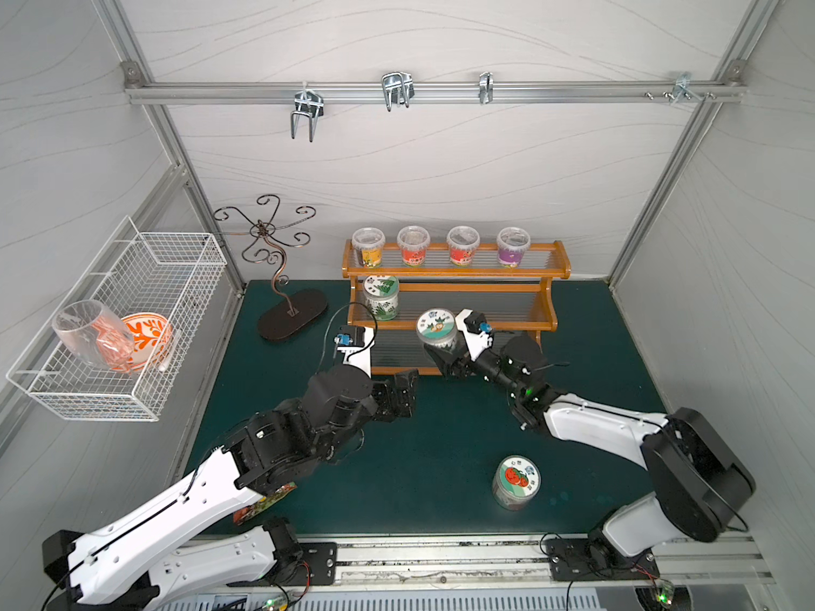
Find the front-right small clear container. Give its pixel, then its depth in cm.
(513, 241), 84.2 cm
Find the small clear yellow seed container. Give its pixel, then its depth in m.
(368, 242), 0.828 m
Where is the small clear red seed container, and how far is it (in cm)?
(413, 241), 83.7 cm
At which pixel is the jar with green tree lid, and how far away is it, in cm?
(381, 291), 89.5 cm
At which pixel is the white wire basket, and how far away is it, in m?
(129, 325), 0.676 m
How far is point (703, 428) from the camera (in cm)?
48.1
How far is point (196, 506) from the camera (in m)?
0.417
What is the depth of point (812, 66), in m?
0.673
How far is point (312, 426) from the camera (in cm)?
45.8
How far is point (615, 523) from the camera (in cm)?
63.4
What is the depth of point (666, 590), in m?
0.726
